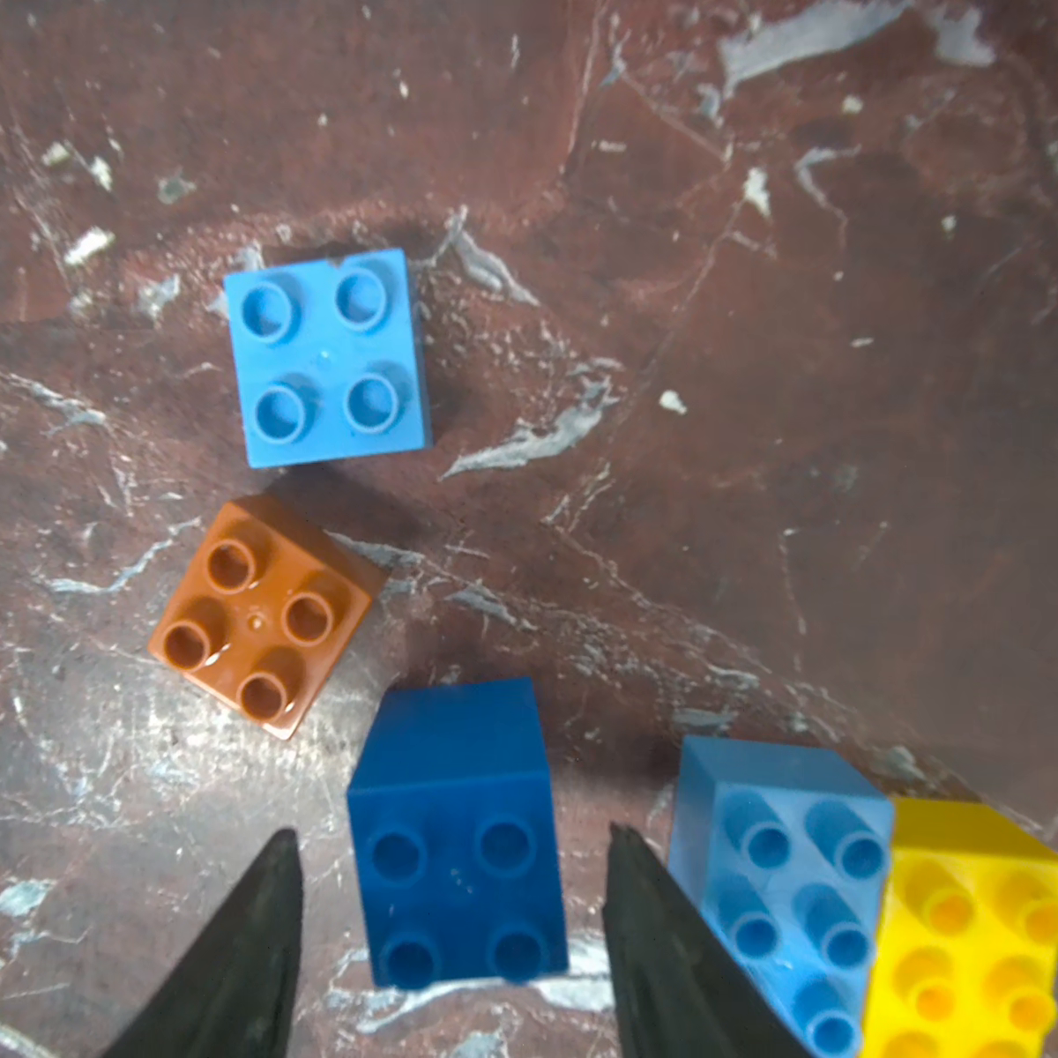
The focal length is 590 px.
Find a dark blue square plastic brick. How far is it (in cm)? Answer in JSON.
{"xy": [449, 761], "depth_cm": 9.7}
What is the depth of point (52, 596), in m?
0.131
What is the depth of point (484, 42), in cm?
11.5
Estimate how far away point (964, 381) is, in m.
0.117
